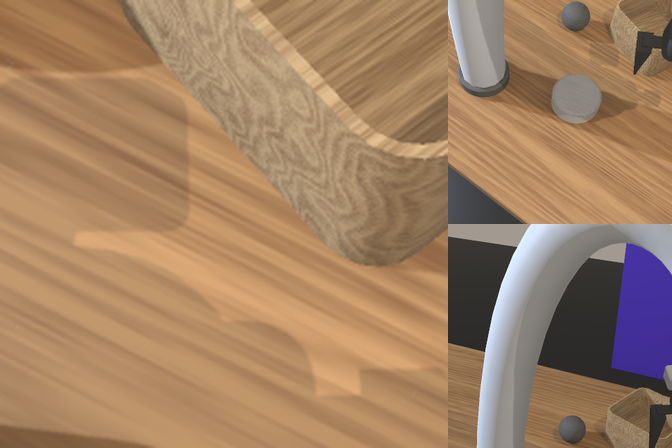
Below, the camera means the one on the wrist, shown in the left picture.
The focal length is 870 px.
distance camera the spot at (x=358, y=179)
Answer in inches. About 8.4 in from the camera.
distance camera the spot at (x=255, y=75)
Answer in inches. About 8.9 in from the camera.
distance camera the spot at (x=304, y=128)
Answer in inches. About 8.7 in from the camera.
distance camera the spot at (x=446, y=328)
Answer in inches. About 10.1 in from the camera.
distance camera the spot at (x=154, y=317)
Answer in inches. About 10.3 in from the camera.
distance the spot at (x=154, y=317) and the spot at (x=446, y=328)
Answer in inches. roughly 3.4 in
